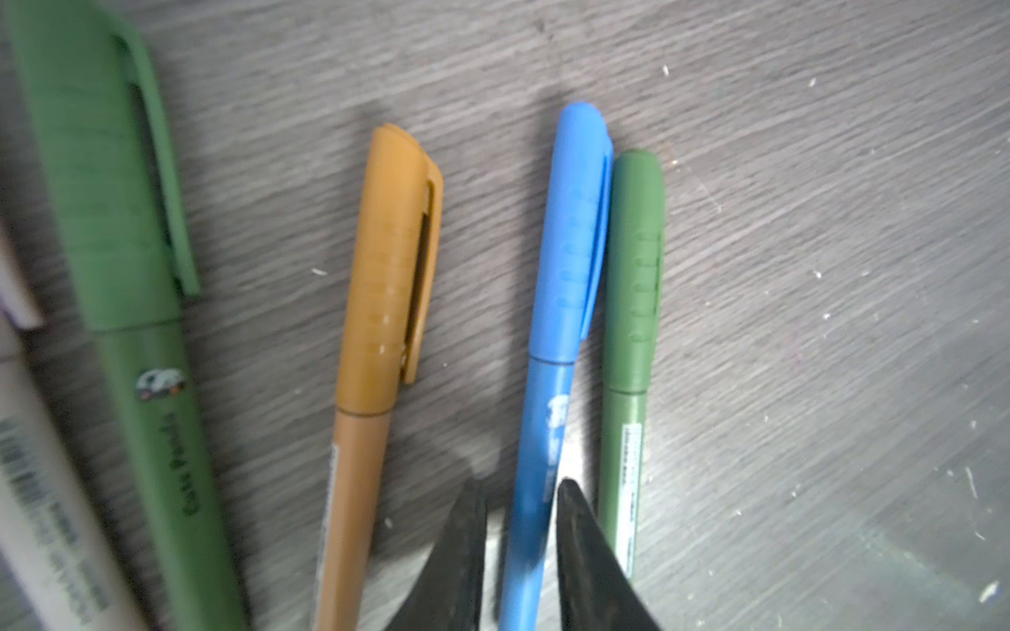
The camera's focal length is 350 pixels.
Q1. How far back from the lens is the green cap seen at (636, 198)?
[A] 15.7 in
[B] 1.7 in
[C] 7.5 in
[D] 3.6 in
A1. D

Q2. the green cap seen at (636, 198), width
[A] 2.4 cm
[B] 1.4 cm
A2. B

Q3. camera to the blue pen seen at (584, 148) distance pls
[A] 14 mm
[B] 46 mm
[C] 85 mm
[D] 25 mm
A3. C

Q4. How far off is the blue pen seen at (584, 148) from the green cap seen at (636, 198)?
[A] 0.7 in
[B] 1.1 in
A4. A

